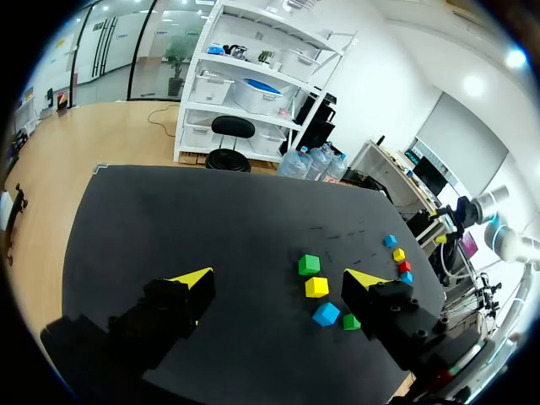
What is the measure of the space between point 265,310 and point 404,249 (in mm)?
610

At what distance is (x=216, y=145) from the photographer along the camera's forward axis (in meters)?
1.496

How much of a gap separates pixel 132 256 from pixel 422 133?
13.136 feet

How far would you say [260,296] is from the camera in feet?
0.842

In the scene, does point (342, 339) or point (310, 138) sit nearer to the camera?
point (342, 339)

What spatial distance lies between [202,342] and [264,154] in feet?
5.690

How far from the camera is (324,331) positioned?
0.248m

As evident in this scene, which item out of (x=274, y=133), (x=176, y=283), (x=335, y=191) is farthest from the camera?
(x=274, y=133)

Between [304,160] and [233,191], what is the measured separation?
1.258 meters

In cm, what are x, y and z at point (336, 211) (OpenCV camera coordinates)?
(17.4, 1.5, 51.4)

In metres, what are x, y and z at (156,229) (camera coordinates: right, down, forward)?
(-0.206, 0.040, 0.249)

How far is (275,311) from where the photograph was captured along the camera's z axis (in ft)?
0.811

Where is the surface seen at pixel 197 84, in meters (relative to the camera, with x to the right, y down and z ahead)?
(-0.584, -0.883, 0.973)

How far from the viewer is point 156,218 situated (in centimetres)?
26.2

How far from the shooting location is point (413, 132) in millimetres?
2448

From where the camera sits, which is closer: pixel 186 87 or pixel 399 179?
pixel 186 87

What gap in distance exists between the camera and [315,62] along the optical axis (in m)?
1.080

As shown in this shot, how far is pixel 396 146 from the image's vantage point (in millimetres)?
2658

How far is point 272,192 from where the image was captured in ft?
1.463

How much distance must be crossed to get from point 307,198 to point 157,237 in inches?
15.24

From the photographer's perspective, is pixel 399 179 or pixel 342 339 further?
pixel 399 179

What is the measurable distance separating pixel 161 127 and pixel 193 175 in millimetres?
1953

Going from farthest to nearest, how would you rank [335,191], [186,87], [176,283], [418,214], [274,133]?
[418,214] → [274,133] → [186,87] → [335,191] → [176,283]
